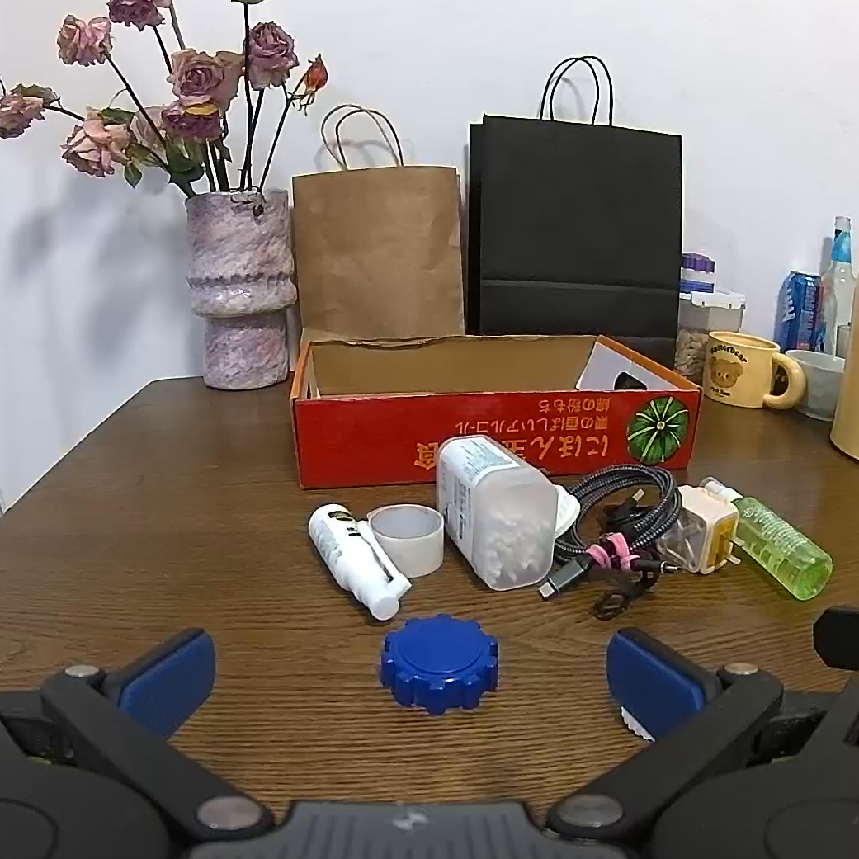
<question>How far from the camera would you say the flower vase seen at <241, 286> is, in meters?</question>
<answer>Looks like 0.661 meters.</answer>
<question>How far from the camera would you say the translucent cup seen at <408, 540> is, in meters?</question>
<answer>Looks like 0.344 meters.</answer>
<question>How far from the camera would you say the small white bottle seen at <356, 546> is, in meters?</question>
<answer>Looks like 0.331 meters.</answer>
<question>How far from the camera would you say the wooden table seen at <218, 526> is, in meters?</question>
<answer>Looks like 0.411 meters.</answer>
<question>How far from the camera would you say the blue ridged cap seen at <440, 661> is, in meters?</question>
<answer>Looks like 0.261 meters.</answer>
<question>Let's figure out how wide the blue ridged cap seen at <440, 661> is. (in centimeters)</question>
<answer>Looks like 5.2 centimeters.</answer>
